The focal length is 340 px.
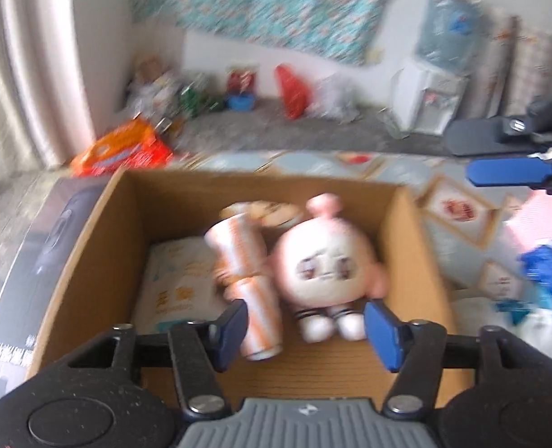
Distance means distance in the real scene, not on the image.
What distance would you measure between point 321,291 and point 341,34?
1592 millimetres

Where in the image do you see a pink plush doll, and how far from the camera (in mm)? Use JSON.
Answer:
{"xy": [326, 266], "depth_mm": 317}

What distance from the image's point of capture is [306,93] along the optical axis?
5.322 ft

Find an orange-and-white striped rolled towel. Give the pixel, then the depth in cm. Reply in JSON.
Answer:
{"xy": [246, 276], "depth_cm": 32.1}

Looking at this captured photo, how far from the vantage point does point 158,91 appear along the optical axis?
1.493 metres

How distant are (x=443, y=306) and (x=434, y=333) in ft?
0.580

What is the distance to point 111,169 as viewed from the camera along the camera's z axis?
1.245 meters

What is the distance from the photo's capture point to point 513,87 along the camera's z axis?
1.433m

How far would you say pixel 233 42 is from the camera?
61.07 inches

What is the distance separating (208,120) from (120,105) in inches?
18.24

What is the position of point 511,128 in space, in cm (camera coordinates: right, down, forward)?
(12.5, -5.3, 14.4)

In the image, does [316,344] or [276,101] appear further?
[276,101]

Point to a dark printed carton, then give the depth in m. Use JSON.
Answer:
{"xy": [24, 281], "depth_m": 0.395}

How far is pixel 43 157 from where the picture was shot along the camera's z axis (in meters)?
1.228

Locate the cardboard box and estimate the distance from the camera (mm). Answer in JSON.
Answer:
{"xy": [92, 244], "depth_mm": 264}

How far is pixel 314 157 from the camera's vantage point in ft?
1.854

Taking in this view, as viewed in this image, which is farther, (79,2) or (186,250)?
(79,2)

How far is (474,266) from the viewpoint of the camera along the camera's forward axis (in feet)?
1.333

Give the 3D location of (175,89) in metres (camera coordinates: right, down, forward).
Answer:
(-0.506, -0.664, 1.533)

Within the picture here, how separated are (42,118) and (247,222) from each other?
1292 mm

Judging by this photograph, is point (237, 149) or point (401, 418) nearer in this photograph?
point (401, 418)

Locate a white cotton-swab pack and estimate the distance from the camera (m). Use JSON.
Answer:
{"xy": [177, 281], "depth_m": 0.343}
